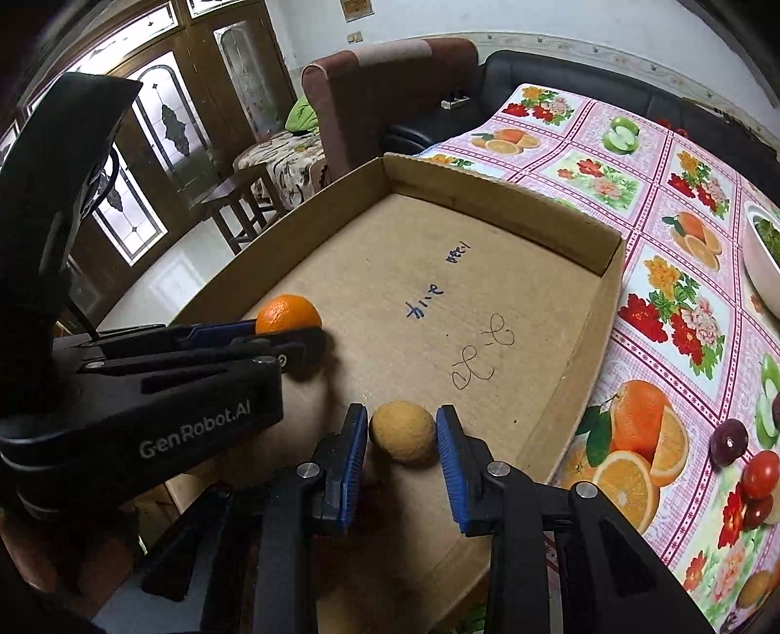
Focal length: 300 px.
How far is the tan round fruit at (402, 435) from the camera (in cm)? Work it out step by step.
Physical size ≈ 2.5 cm
Edges: (402, 400), (402, 462)
Size in pixels = 462 - 400 = 62 px
Distance from the camera = focal length × physical size / size in pixels = 300 × 2.5 / 62 = 12.1 cm
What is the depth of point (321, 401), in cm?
14.8
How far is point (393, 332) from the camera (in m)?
0.165
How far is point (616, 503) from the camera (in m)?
0.097
